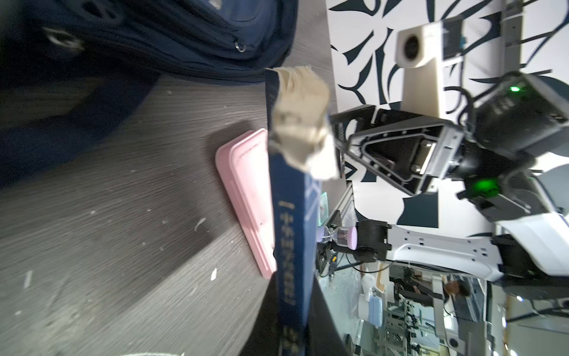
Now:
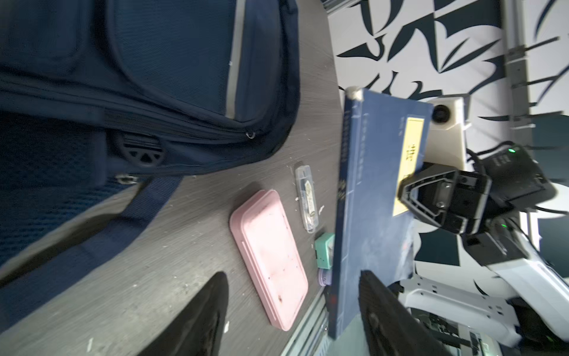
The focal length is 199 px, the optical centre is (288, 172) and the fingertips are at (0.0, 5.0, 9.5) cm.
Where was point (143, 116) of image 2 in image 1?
out of view
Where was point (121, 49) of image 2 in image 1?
out of view
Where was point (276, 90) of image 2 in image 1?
[272, 4]
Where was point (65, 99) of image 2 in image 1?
out of view
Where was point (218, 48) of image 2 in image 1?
out of view
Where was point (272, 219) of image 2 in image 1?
[263, 160]
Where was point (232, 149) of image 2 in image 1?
[216, 58]
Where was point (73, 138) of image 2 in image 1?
out of view
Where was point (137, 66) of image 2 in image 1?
out of view
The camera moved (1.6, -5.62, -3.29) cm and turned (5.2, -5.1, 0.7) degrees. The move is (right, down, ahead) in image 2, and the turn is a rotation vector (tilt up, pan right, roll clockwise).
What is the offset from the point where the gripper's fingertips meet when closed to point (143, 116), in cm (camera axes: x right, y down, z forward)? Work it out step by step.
Same point in image 1: out of view, so can't triangulate
Estimated depth: about 15.4 cm
Right of the camera: about -11.3 cm
Down from the camera: about -4.0 cm
From the fingertips = (right, down, depth) - fingertips = (-11.3, -4.0, 15.4) - (0.0, 5.0, 9.5) = (-11.3, -9.0, 5.9) cm
Between the fingers? no
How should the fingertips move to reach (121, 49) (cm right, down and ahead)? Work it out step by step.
Same point in image 1: out of view, so can't triangulate
Estimated depth: about 14.2 cm
Right of the camera: about -12.0 cm
Down from the camera: about -8.2 cm
From the fingertips = (right, down, depth) - fingertips = (-12.0, -8.2, 14.2) - (0.0, 5.0, 9.5) = (-12.0, -13.2, 4.7) cm
Between the fingers? no
